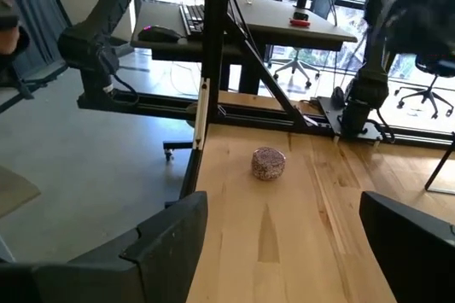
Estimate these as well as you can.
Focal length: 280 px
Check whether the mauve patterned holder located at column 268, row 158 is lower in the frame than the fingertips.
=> No.
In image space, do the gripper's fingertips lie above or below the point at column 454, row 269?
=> Above.
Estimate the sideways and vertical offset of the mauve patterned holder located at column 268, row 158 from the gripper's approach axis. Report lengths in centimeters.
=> Left by 0.2 centimeters and down by 13.2 centimeters.
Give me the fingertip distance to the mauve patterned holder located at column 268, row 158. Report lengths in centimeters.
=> About 40.1 centimeters.
